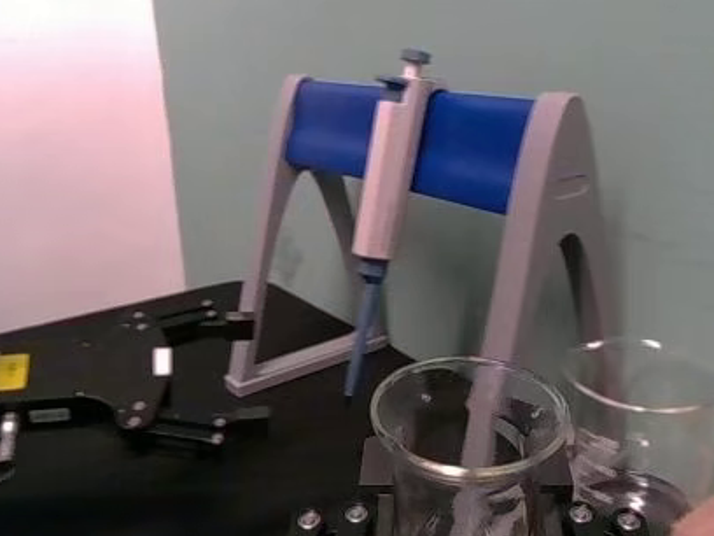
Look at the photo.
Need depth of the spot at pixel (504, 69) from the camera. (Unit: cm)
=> 50.7 cm.
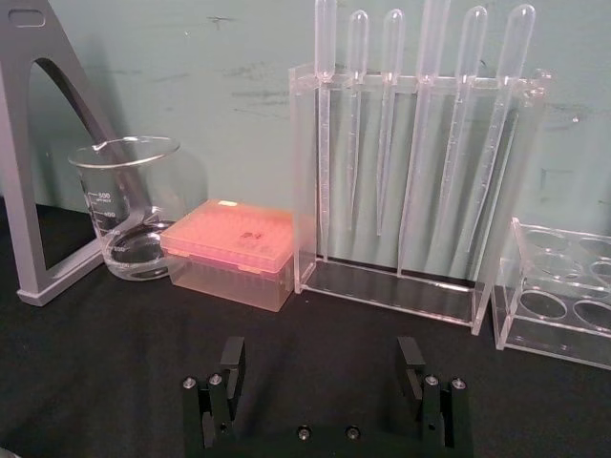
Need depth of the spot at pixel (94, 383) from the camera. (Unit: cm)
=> 25.5 cm.
